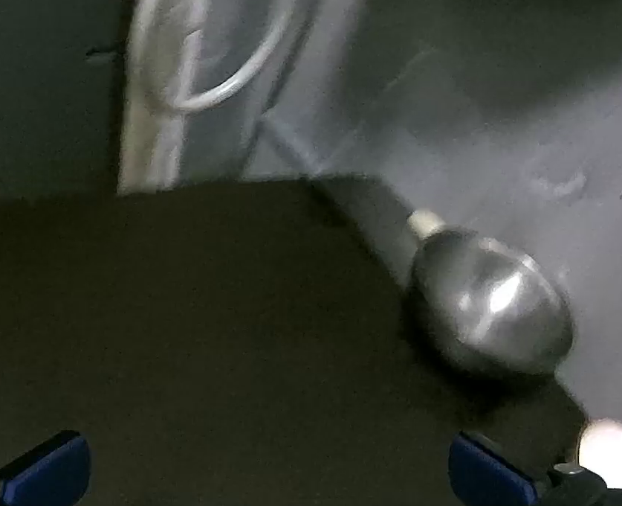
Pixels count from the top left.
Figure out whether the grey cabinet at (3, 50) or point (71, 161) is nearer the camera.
The grey cabinet at (3, 50).
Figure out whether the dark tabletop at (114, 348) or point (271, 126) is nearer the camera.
The dark tabletop at (114, 348).
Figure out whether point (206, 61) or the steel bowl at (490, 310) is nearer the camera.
The steel bowl at (490, 310).
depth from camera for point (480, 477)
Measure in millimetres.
126 millimetres.
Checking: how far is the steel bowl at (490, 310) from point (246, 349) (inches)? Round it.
7 inches.
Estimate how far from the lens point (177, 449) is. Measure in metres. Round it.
0.26 metres.
